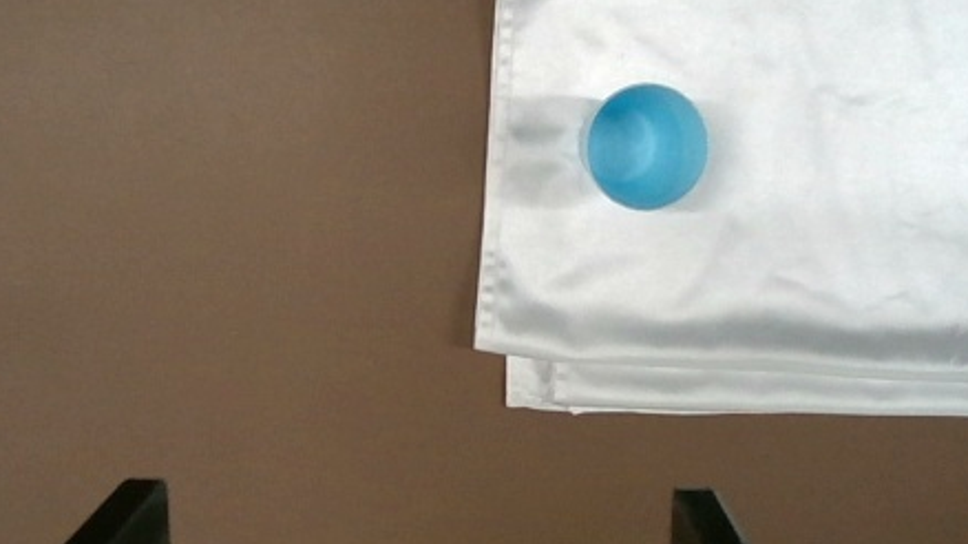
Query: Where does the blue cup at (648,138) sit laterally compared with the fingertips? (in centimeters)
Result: Right by 12 cm
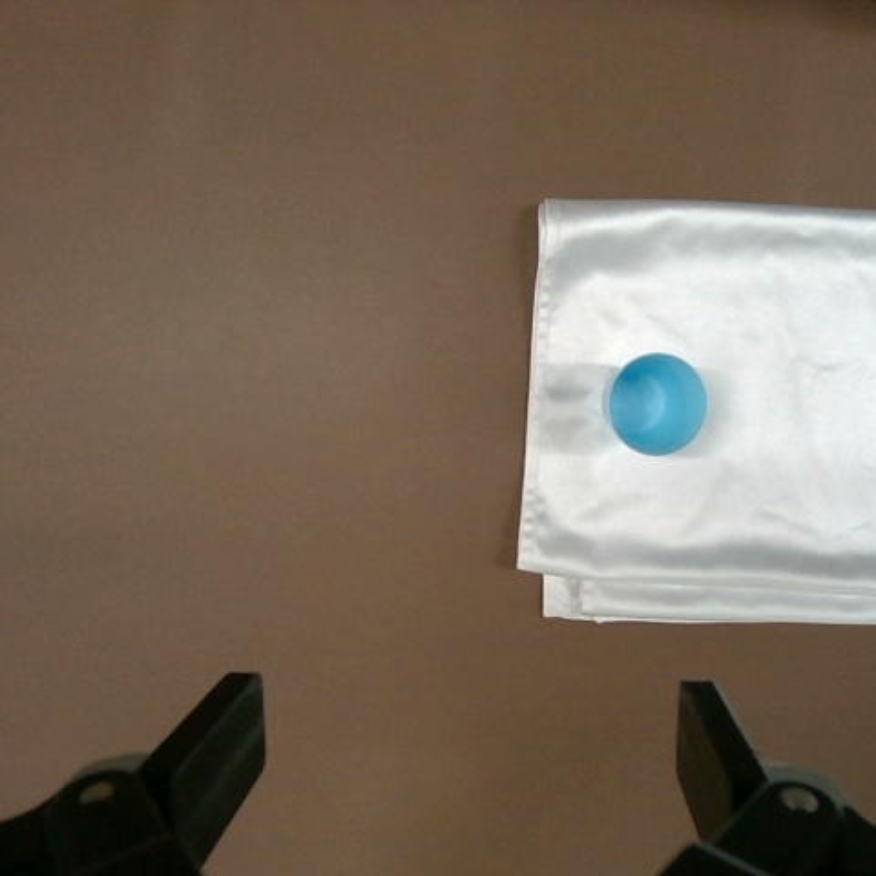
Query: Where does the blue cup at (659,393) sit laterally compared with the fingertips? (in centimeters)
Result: Right by 12 cm
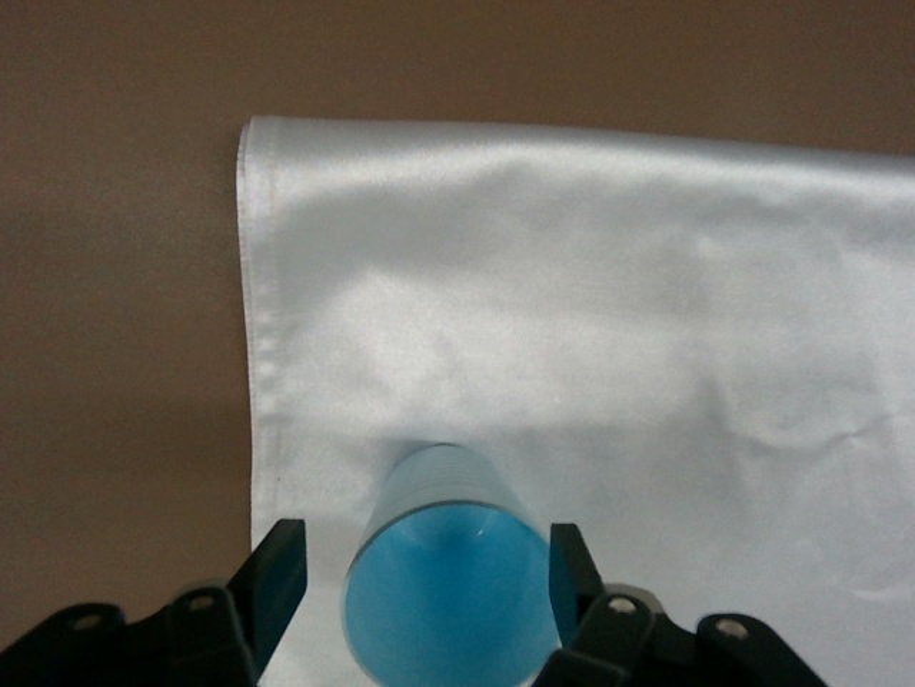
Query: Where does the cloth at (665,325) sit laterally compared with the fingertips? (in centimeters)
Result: Right by 10 cm
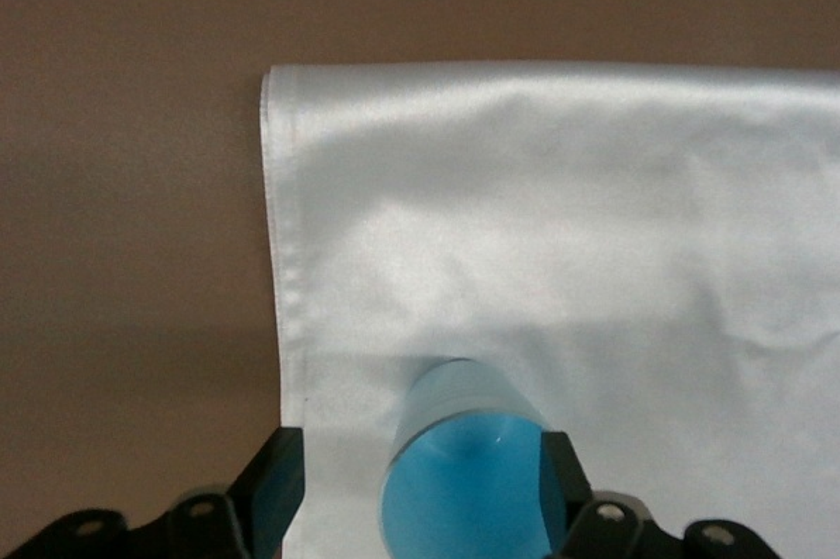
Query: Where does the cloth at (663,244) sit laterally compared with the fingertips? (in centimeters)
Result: Right by 11 cm
